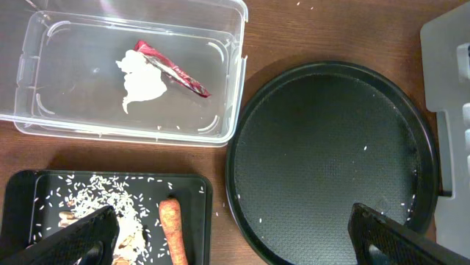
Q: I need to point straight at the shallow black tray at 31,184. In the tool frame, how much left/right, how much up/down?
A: left: 11.4 inches, down: 5.6 inches
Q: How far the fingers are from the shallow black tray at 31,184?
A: 15.0 inches
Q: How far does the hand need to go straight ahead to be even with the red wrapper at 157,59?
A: 11.6 inches
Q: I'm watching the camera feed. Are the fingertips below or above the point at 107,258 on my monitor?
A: above
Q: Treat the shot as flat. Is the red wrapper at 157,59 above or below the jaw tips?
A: above
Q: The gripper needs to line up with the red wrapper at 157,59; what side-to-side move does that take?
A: left: 4.6 inches
